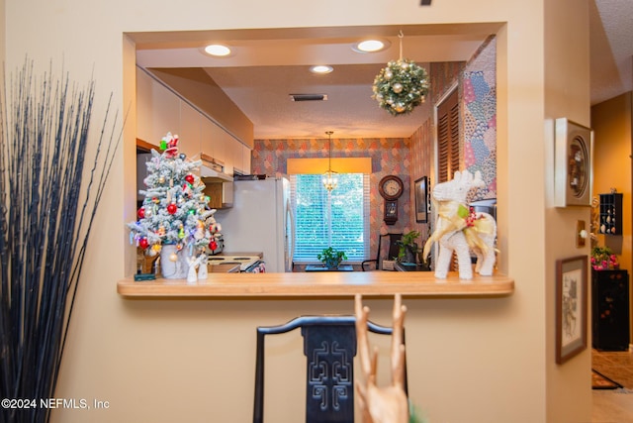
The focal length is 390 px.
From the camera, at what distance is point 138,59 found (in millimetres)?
2238

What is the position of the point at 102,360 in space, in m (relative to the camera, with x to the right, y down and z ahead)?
(-0.89, 0.61, 1.63)

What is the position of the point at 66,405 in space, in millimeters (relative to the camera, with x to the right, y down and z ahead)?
(-1031, 801, 1626)

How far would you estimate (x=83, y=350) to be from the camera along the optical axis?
1631 millimetres

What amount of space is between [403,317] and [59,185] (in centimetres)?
141

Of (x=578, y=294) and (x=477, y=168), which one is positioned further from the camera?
(x=477, y=168)

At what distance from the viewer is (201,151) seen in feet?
10.3

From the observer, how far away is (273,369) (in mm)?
1660

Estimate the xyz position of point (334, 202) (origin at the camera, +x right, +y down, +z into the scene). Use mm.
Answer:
(298, -145, 6422)

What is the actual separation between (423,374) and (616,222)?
129 inches

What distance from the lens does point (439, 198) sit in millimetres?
1508

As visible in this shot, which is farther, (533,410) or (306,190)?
(306,190)

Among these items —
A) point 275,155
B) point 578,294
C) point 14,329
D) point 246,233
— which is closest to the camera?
point 14,329

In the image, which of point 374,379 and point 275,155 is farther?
point 275,155

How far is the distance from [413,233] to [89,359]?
407 cm

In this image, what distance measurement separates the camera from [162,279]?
1.59m

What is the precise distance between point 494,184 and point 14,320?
245 cm

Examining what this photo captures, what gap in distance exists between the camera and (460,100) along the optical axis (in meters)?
2.50

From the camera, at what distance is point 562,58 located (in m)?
1.67

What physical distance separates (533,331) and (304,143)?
5.20 metres

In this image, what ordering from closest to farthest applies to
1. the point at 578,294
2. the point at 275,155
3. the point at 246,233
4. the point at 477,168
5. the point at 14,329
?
the point at 14,329 < the point at 578,294 < the point at 477,168 < the point at 246,233 < the point at 275,155

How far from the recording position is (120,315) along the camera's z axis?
5.36 ft

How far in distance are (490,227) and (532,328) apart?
1.57 ft
